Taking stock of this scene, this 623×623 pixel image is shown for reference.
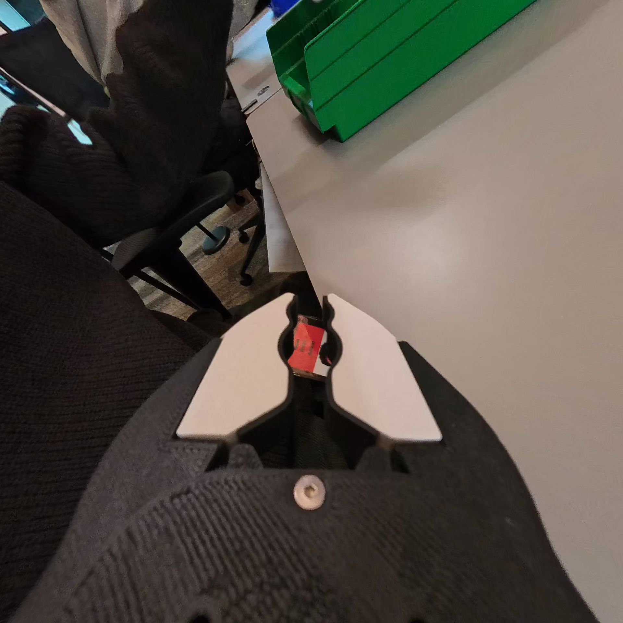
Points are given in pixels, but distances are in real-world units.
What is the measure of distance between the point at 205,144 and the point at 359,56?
18.8cm

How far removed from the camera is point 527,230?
172 mm

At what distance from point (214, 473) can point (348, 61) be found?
0.360 meters

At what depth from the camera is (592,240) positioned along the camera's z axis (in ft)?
0.497

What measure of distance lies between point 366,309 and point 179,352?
16.6 cm

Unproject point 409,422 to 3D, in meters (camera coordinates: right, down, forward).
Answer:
(0.025, 0.029, 0.068)

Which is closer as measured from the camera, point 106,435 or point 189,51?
point 106,435

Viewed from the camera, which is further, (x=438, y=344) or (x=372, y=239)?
(x=372, y=239)

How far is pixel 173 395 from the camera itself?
0.242ft

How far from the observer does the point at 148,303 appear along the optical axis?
6.338 feet

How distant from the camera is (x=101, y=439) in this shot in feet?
0.536

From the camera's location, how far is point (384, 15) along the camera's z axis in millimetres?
245

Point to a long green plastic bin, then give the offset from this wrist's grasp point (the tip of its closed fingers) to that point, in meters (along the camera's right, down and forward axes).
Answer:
(387,67), offset (0.082, -0.254, 0.134)

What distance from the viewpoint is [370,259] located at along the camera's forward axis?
22.3cm

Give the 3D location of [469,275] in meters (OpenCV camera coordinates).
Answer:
(0.106, -0.024, 0.176)

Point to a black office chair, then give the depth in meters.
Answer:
[189,209], 0.336 meters

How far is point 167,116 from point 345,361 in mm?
320

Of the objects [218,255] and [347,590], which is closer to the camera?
[347,590]

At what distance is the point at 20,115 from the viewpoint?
23.9 cm
